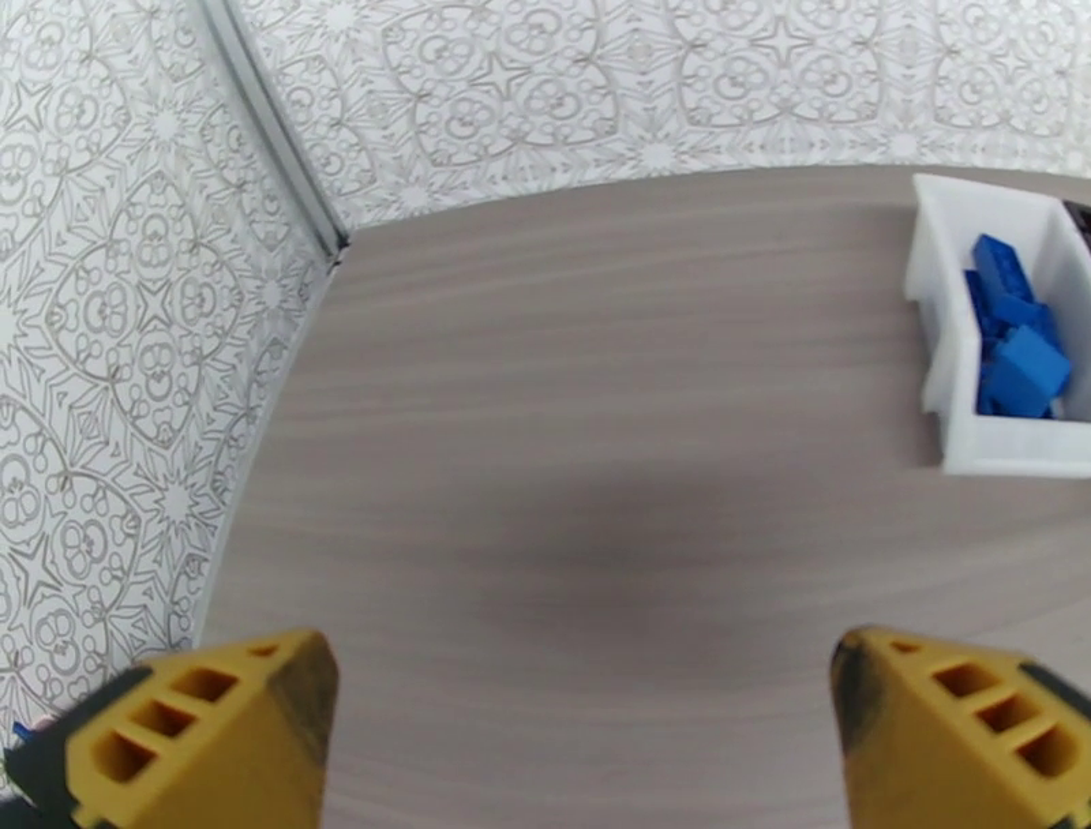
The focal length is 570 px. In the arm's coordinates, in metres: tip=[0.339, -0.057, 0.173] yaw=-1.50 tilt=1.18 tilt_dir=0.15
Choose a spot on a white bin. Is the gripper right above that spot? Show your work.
White bin: pixel (956, 212)
Spot straight below the gripper: (648, 740)
Gap right in the image ≈ 0.231 m
Gap up in the image ≈ 0.251 m
Image right, in the arm's axes = (cos(yaw), sin(yaw)) = (cos(-1.50), sin(-1.50)) = (0.071, -0.997)
Image up, in the arm's axes = (-sin(yaw), cos(yaw)) = (0.997, 0.071)
Move = gap right × image right + gap up × image up = 0.231 × (0.071, -0.997) + 0.251 × (0.997, 0.071) = (0.267, -0.212) m
Target = tip + move = (0.339, -0.057) + (0.267, -0.212) = (0.606, -0.269) m
Distance to move = √(0.267² + (-0.212)²) = 0.341 m
Lined up (within 0.02 m)? 0.341 ≥ 0.02, so no
